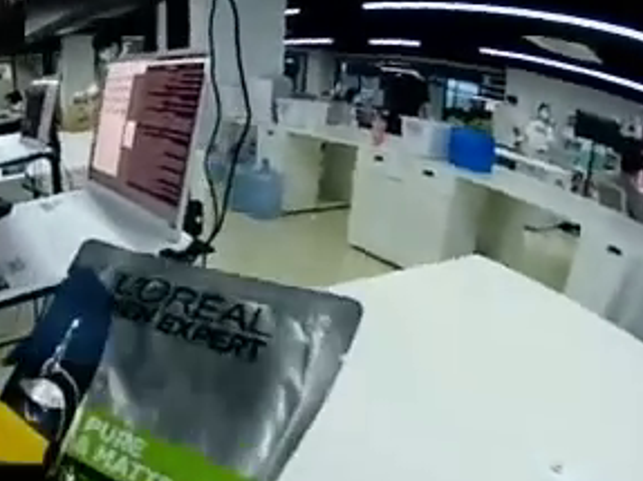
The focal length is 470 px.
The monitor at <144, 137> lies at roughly 24.4 inches from the camera.
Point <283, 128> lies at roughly 141.3 inches from the camera.
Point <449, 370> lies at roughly 23.9 inches from the camera.
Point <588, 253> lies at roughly 79.9 inches from the camera.
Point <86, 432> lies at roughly 5.1 inches from the camera.
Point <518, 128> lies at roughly 206.5 inches from the camera.
